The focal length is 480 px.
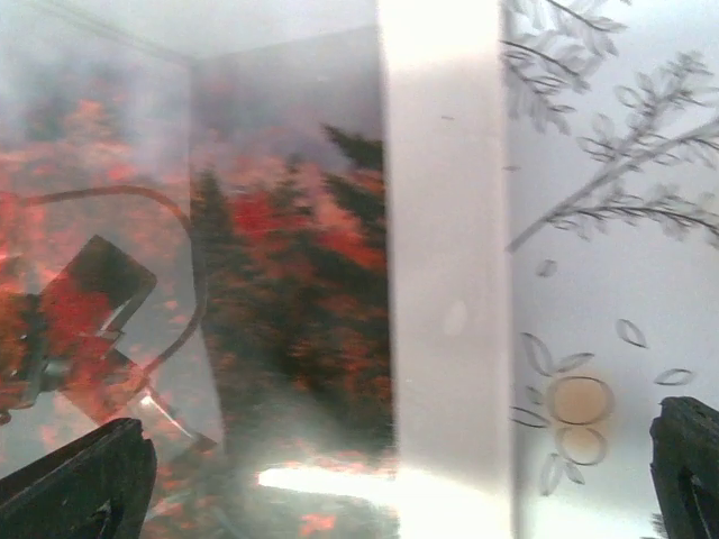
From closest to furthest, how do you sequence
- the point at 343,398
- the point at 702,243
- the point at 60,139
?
1. the point at 702,243
2. the point at 343,398
3. the point at 60,139

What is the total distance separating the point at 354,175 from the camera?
0.358ft

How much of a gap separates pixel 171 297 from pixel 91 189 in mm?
38

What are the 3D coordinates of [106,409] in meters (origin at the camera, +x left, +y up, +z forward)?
(0.071, -0.039, 0.136)

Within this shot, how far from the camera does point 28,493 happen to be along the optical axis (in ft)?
0.213

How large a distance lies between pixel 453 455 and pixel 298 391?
3.9 centimetres

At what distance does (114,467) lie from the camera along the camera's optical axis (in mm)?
78

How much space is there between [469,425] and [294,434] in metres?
0.043

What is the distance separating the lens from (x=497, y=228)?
0.330ft

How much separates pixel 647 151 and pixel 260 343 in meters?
0.096

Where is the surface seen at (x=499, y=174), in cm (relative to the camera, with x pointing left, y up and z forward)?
(-2.9, 2.0, 10.0)

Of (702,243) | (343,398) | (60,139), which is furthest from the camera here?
(60,139)

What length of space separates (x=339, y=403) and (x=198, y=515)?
54 mm

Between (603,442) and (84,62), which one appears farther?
(84,62)

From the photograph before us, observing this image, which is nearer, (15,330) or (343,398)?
(343,398)

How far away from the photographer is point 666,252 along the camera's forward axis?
9.6 centimetres

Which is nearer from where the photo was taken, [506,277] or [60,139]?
[506,277]

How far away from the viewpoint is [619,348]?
0.099 m

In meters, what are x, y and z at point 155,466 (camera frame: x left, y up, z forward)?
(0.038, -0.037, 0.090)

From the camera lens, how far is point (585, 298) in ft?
0.330

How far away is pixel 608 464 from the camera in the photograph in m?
0.101

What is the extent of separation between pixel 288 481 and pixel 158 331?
0.051 metres

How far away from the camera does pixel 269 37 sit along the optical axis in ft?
0.372
